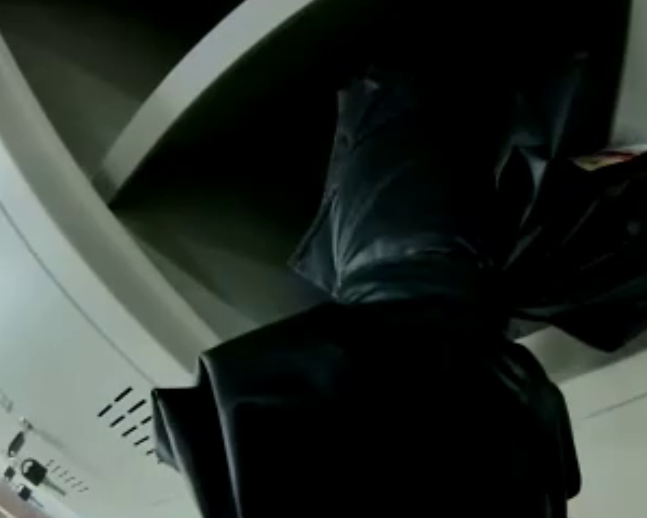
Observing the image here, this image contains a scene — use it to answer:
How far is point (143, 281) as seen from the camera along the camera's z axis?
0.661ft

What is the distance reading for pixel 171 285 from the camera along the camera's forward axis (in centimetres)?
20.0

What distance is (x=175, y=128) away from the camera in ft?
0.546

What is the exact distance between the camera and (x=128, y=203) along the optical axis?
0.190 meters

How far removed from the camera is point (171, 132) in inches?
6.57
